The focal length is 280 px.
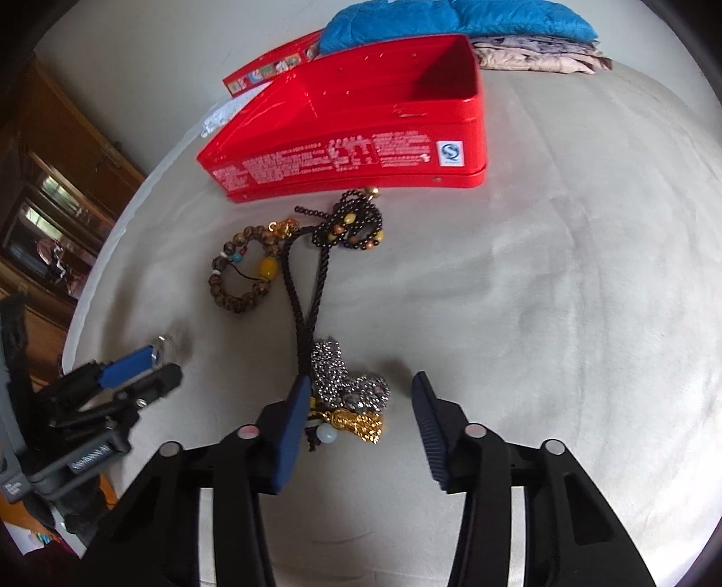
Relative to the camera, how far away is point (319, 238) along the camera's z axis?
17.7 centimetres

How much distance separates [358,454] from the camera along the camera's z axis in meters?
0.123

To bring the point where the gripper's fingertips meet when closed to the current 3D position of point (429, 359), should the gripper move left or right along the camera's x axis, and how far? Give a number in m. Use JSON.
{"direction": "right", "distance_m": 0.033}

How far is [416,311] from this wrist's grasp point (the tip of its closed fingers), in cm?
4.7

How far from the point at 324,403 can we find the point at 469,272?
104mm

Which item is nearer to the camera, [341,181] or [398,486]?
[398,486]

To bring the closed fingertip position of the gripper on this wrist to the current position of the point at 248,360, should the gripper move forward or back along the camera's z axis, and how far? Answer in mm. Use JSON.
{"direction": "forward", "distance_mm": 38}

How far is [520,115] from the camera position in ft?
0.611

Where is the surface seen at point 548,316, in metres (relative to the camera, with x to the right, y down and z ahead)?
(0.097, 0.005, 0.119)

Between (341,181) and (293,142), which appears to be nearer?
(293,142)

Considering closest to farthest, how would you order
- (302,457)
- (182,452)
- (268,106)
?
(182,452) → (302,457) → (268,106)

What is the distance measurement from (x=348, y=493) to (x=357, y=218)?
15.6 centimetres

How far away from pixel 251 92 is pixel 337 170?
17.88 inches

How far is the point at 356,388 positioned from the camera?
134 mm

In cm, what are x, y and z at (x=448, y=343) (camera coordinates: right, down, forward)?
(4.4, 1.8, 13.3)

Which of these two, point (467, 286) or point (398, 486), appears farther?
point (467, 286)

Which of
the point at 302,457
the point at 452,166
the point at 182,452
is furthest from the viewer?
the point at 452,166

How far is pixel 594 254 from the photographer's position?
0.120 meters

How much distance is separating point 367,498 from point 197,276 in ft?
0.751

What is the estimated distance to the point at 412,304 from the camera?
0.484 ft

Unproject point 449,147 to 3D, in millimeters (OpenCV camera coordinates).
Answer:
(54, -98, 143)

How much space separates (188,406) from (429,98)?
37.9 centimetres

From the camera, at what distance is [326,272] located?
0.175 m

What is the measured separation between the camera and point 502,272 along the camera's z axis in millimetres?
138

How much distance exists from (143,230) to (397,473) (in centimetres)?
51.0

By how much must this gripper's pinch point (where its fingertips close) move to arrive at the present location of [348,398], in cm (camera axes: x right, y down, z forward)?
(-0.8, 0.9, 0.4)

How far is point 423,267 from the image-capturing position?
0.154 metres
